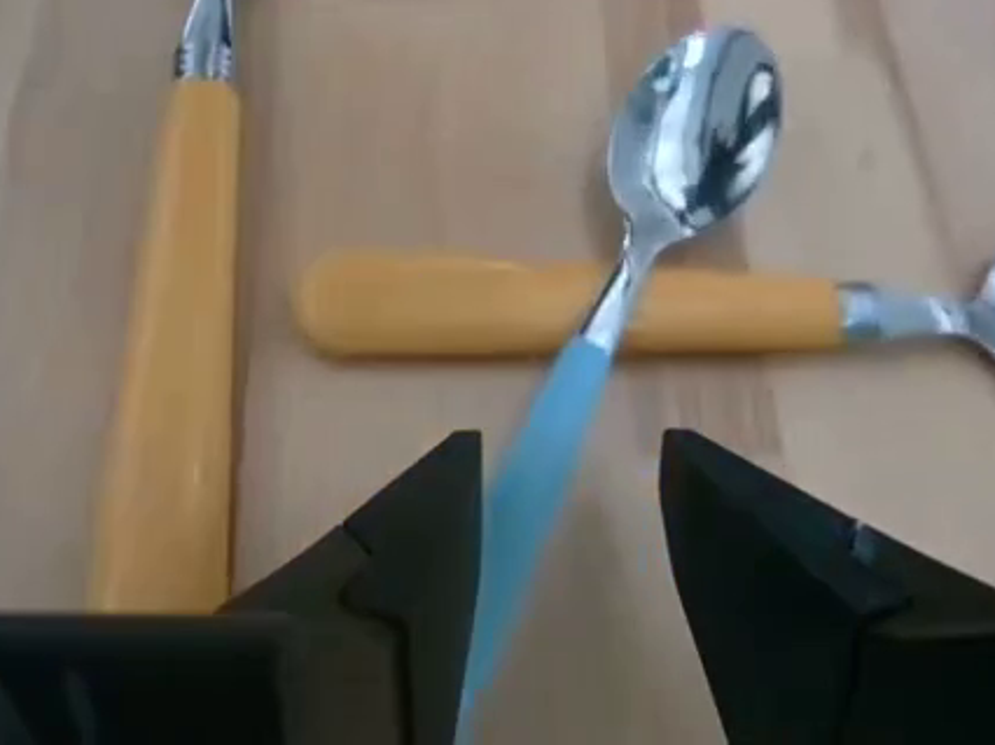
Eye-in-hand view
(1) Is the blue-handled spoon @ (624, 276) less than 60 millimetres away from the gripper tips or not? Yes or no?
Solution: Yes
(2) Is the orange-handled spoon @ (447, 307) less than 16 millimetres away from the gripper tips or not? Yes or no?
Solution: No
